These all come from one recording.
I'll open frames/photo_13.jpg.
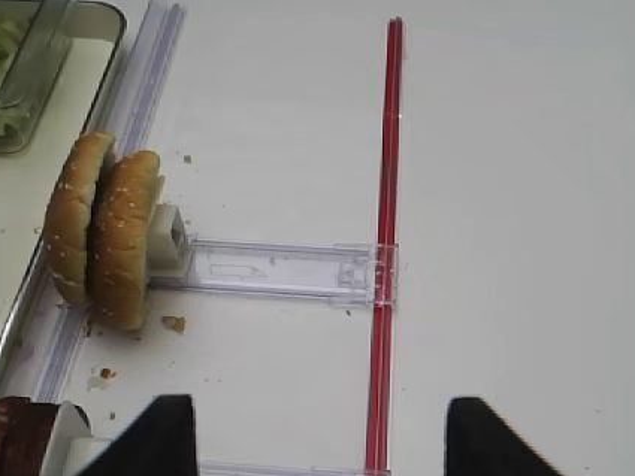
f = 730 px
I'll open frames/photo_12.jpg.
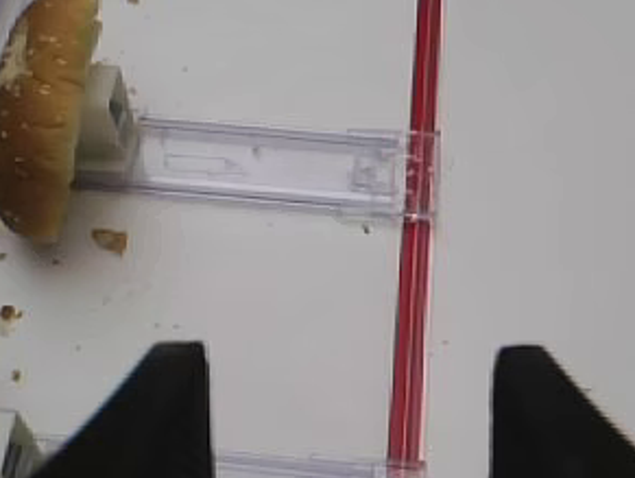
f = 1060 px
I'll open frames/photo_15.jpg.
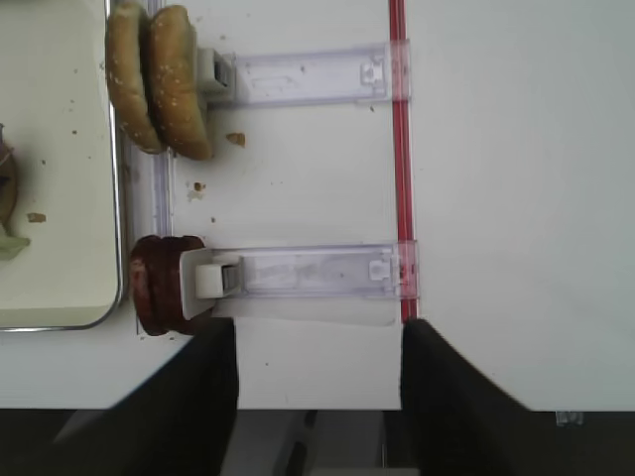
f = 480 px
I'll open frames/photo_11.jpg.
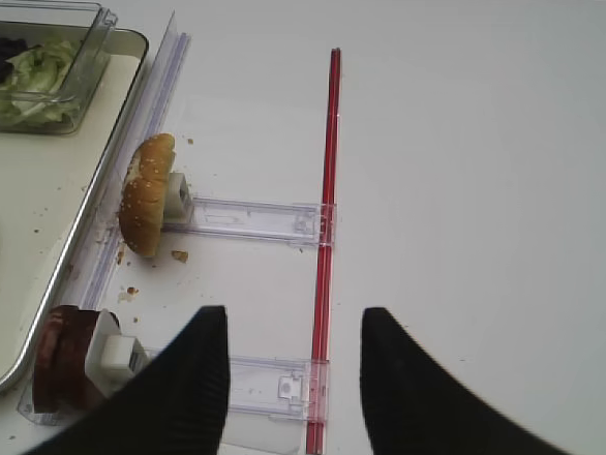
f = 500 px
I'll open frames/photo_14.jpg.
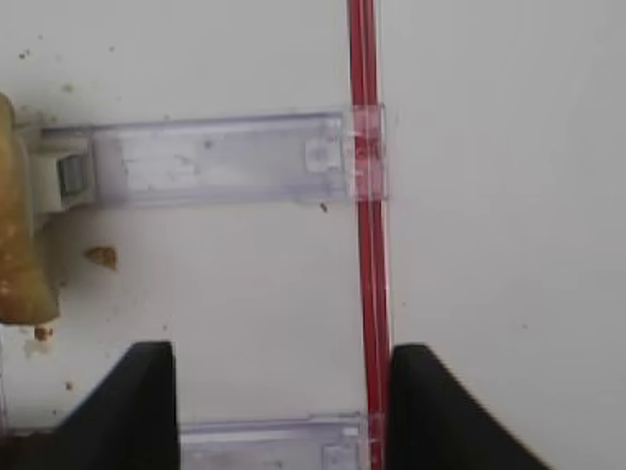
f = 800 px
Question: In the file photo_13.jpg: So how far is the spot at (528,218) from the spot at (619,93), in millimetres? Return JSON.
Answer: {"result_mm": 133}

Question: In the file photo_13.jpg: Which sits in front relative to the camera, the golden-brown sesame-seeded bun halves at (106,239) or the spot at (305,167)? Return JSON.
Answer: {"result": "golden-brown sesame-seeded bun halves at (106,239)"}

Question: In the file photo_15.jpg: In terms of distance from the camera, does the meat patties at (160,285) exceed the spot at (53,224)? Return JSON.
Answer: {"result": false}

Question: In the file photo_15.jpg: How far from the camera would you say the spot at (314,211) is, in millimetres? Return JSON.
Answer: {"result_mm": 324}

